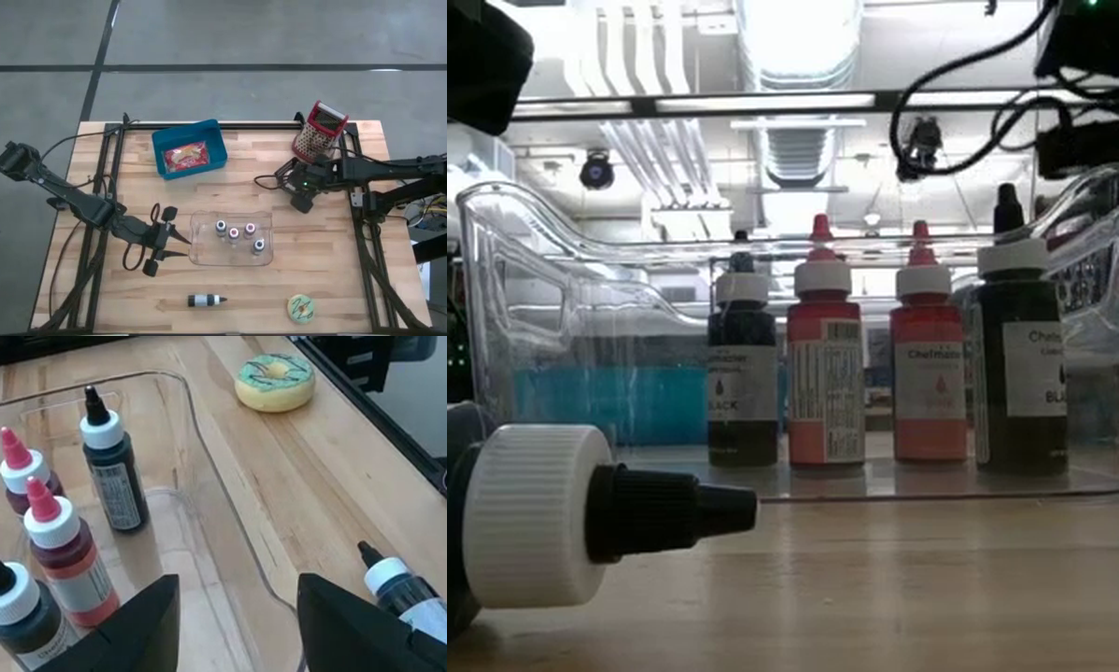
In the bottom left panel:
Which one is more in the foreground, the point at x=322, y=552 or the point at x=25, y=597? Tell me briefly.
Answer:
The point at x=25, y=597 is closer.
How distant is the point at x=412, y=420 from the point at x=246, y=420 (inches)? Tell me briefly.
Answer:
About 59.2 inches.
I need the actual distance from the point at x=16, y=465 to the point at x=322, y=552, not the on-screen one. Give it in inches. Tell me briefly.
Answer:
Somewhere around 8.6 inches.
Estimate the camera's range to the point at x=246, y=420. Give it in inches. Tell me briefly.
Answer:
Close to 17.8 inches.
